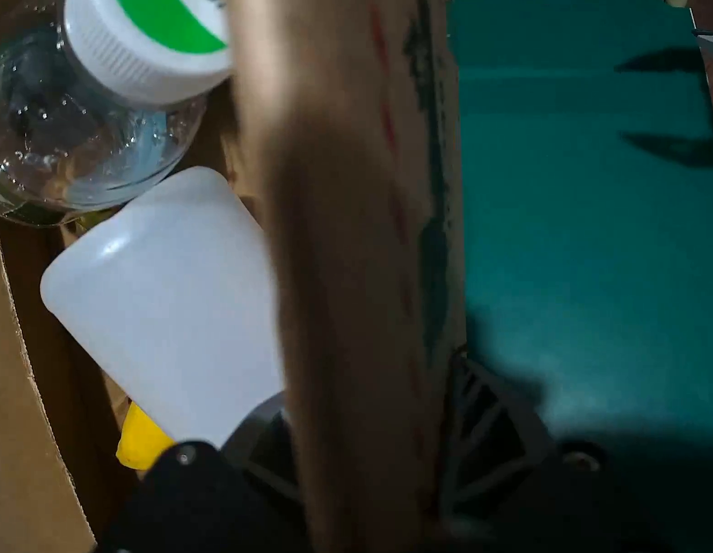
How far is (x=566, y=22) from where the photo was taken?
448 millimetres

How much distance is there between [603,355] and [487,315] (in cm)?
10.6

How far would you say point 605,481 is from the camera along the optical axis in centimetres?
6.9

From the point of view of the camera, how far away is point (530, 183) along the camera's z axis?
0.42 m

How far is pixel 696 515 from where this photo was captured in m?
0.30

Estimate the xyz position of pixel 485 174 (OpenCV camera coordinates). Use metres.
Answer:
(0.130, -0.102, 0.432)

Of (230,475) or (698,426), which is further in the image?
(698,426)

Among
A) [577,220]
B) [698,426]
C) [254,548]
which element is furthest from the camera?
[577,220]

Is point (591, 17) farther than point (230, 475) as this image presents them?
Yes

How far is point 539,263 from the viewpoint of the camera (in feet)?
1.30

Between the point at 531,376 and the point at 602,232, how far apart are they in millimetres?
149

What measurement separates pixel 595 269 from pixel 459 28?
0.32 m

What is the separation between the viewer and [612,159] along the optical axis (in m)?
0.39

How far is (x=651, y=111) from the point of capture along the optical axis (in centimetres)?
38.9

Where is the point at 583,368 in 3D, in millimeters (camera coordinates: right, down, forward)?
(194, 81, 360)

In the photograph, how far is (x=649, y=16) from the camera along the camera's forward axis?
0.42 metres

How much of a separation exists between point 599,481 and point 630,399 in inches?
13.28
